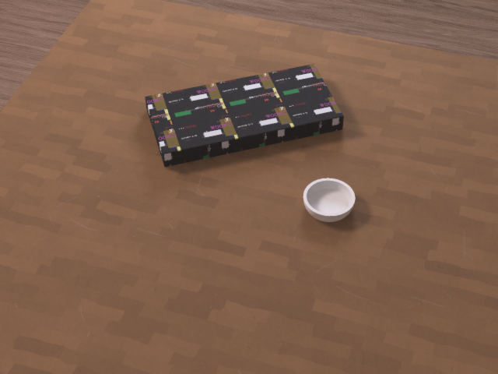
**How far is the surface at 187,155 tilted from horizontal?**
90 degrees.

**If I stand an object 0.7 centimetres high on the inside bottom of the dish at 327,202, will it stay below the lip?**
Yes.

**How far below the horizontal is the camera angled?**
46 degrees.

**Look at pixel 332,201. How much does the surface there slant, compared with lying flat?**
0 degrees.

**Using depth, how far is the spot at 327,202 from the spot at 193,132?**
18.1 centimetres.

